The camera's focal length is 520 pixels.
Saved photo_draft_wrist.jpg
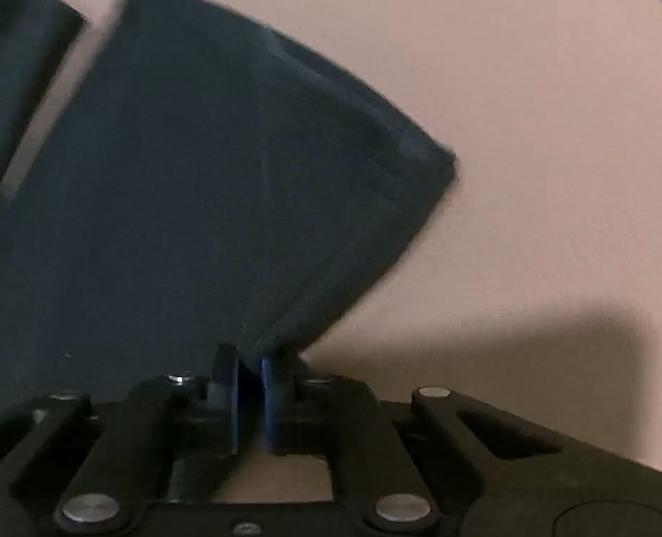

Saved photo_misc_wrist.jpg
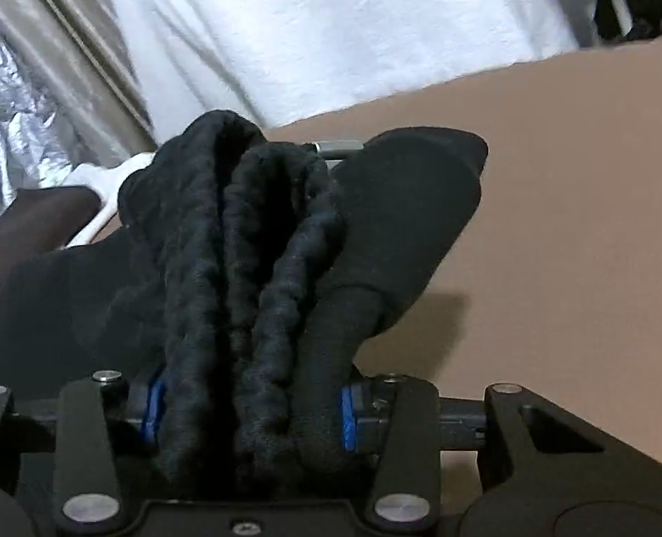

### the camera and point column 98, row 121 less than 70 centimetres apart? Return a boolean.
False

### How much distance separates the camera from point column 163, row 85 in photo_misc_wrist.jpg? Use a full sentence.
Point column 163, row 85 in photo_misc_wrist.jpg sits 92.7 centimetres from the camera.

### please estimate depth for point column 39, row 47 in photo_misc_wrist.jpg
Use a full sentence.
The distance between the lens and point column 39, row 47 in photo_misc_wrist.jpg is 109.9 centimetres.

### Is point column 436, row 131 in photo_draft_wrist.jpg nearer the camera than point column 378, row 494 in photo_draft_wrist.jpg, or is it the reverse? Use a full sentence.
Looking at point column 436, row 131 in photo_draft_wrist.jpg and point column 378, row 494 in photo_draft_wrist.jpg, the camera sits closer to point column 378, row 494 in photo_draft_wrist.jpg.

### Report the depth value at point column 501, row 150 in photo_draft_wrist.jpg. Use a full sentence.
The z-distance from the camera to point column 501, row 150 in photo_draft_wrist.jpg is 17.6 centimetres.

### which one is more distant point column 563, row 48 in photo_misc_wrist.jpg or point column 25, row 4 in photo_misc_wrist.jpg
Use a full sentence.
Comparing point column 563, row 48 in photo_misc_wrist.jpg with point column 25, row 4 in photo_misc_wrist.jpg, the object at greater depth is point column 25, row 4 in photo_misc_wrist.jpg.

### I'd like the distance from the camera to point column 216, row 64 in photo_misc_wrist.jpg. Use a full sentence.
Point column 216, row 64 in photo_misc_wrist.jpg lies at roughly 83.2 centimetres from the camera.

